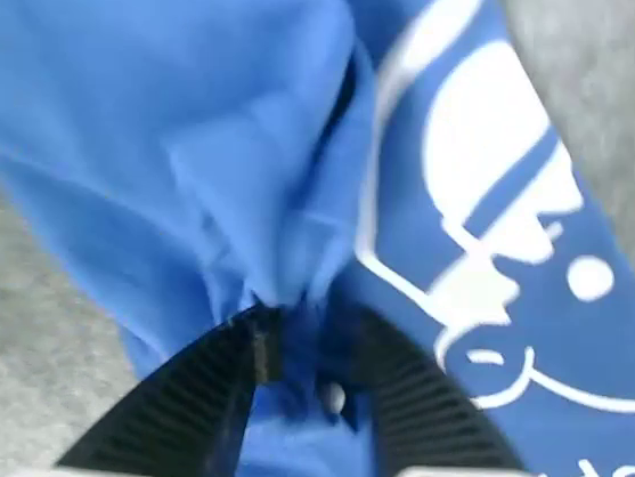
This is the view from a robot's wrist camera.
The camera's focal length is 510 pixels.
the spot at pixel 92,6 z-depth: 10.2cm
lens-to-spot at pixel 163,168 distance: 11.5cm
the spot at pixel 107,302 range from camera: 12.7cm
